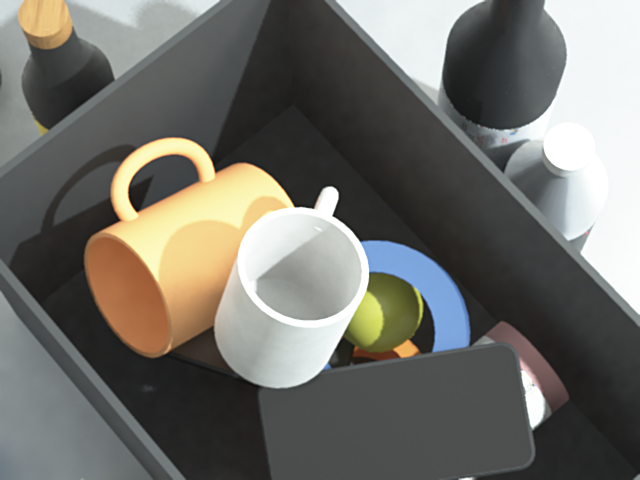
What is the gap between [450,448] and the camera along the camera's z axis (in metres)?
0.958

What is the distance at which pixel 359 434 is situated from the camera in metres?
0.963

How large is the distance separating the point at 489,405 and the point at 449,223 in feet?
0.507

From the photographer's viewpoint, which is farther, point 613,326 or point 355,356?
point 355,356

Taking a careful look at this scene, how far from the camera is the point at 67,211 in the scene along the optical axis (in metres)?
1.042

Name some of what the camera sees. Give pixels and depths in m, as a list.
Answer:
- phone (402,419): 0.962 m

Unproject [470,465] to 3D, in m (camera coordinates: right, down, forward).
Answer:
(0.090, 0.135, 0.956)

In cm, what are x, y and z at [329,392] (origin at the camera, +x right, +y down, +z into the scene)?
(0.6, 9.3, 96.7)

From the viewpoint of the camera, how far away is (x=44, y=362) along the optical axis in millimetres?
1123

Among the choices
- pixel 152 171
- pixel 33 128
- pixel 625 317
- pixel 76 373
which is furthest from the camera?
pixel 33 128

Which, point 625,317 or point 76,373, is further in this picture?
point 76,373

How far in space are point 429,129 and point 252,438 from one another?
268 millimetres

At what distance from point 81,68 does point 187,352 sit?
19.5 cm

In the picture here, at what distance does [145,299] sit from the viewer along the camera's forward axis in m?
1.016

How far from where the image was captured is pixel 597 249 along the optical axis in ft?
3.769

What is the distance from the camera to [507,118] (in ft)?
3.279

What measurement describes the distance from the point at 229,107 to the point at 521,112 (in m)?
0.217

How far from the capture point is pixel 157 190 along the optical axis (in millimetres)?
1126
